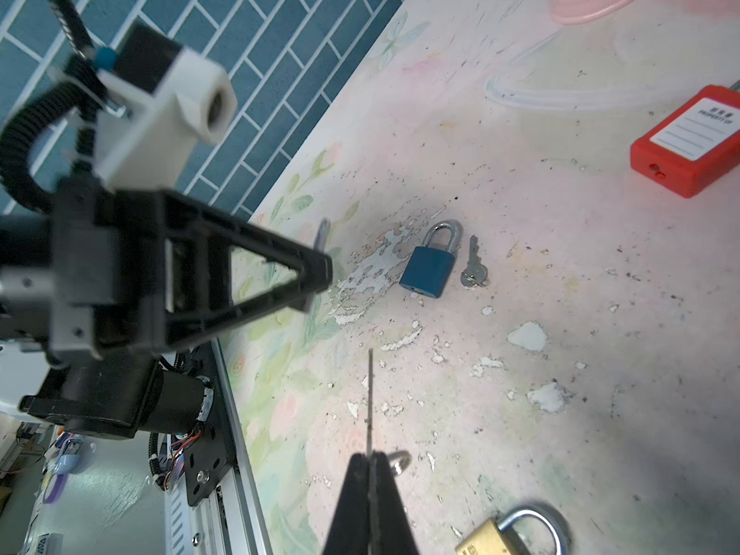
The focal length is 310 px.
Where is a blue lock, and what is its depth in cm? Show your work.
Position in the image: (427, 272)
Opposite edges: (418, 293), (448, 220)
Apparent size = √((448 − 418)² + (293 − 220)²) = 79 px
Physical size ≈ 6.6 cm
Depth = focal length × physical size / apparent size = 310 × 6.6 / 79 = 25.9 cm
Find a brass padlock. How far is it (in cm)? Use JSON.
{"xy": [494, 538], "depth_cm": 16.1}
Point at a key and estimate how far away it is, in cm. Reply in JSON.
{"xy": [473, 276], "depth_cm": 23.8}
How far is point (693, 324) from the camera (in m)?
0.155
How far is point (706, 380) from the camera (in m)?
0.145
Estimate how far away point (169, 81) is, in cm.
15.0
